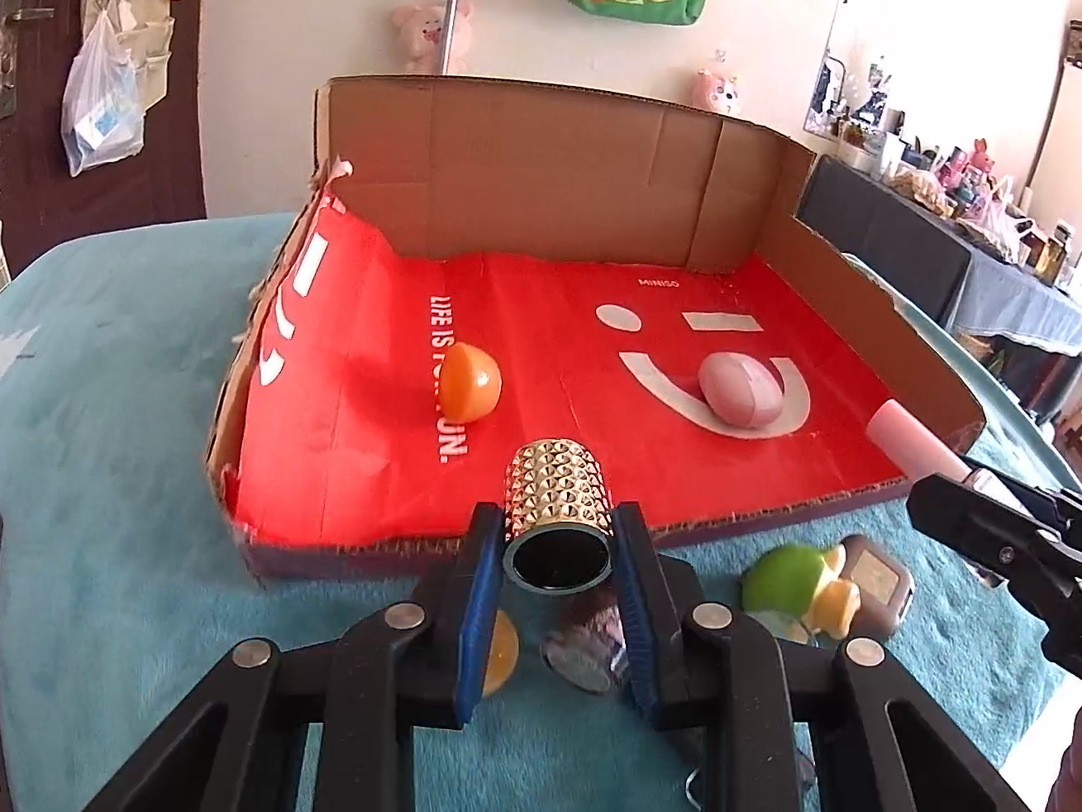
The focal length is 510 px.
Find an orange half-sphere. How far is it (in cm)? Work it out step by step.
Pixel: (467, 380)
Edge pixels: (465, 424), (474, 346)
Span in pixels = sqrt((474 - 465)^2 + (424 - 346)^2) = 79 px
True span: about 3.6 cm
Depth = focal length * true span / span in pixels = 510 * 3.6 / 79 = 23.2 cm
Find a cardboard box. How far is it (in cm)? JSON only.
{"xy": [559, 174], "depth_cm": 34.3}
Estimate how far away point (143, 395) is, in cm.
21.3
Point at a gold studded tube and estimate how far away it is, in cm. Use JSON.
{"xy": [559, 510], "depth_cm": 10.9}
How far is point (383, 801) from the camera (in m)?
0.043
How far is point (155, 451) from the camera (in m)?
0.190
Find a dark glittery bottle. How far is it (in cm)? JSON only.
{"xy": [588, 645], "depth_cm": 14.7}
